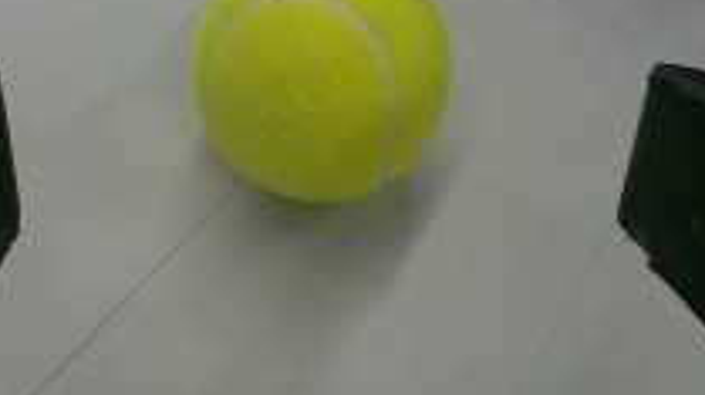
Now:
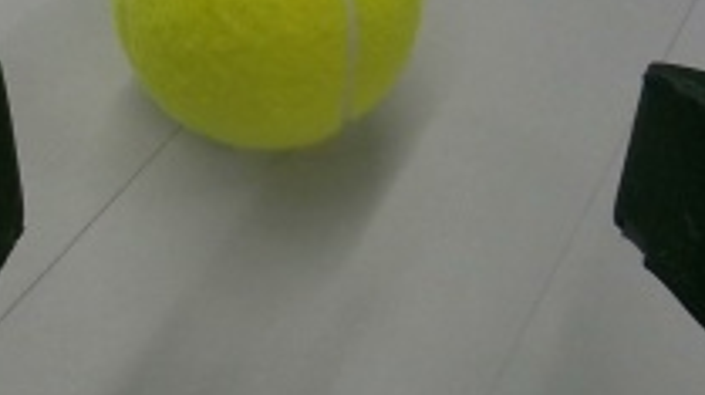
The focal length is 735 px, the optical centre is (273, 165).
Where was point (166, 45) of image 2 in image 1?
[241, 113]
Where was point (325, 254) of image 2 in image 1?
[364, 294]
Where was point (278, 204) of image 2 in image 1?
[323, 249]
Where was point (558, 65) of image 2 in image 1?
[567, 137]
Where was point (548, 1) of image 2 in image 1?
[559, 81]
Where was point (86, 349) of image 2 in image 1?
[160, 367]
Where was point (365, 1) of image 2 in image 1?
[405, 81]
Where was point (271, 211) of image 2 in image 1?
[318, 255]
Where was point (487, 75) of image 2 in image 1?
[505, 144]
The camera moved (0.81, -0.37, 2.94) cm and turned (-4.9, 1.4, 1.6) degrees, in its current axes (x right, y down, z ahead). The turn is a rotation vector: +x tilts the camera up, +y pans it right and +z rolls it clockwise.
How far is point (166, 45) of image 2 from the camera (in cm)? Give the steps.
Match in image 1: (241, 113)
Lens distortion: small
With the camera's turn undone = (241, 113) rotated by (4.9, -1.4, -1.6) degrees = (220, 50)
Parallax in x = 220 - 166 = 54 px
Pixels from centre = 220 - 273 = -53 px
Depth = (focal length * move right - pixels from centre * move ahead) / parallax = (735 * 0.81 - (-53) * 2.94) / 54 = (595.35 - (-155.82)) / 54 = 751.17 / 54 = 13.9 cm
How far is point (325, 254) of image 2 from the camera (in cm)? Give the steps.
Match in image 1: (364, 294)
Lens distortion: small
With the camera's turn undone = (364, 294) rotated by (4.9, -1.4, -1.6) degrees = (348, 227)
Parallax in y = 227 - 254 = -27 px
Pixels from centre = 227 - 165 = 62 px
Depth = (focal length * move down - pixels from centre * move ahead) / parallax = (735 * (-0.37) - 62 * 2.94) / (-27) = (-271.95 - 182.28) / (-27) = -454.23 / (-27) = 16.8 cm
